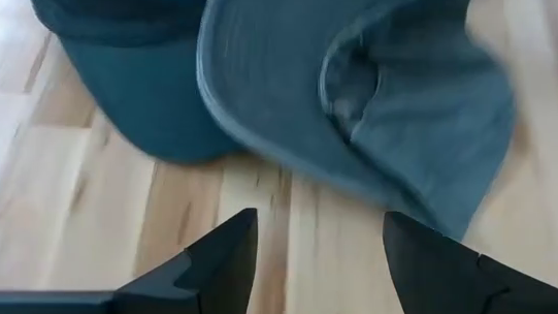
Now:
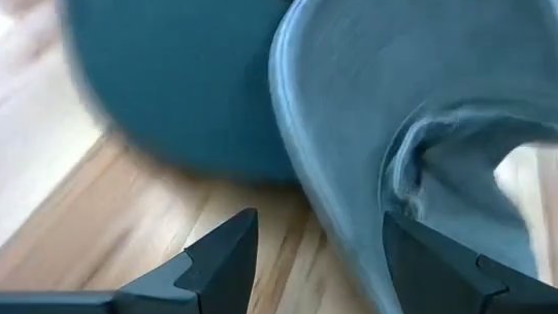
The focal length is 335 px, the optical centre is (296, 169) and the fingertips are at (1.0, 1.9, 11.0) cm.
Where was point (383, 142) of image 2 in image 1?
[312, 76]
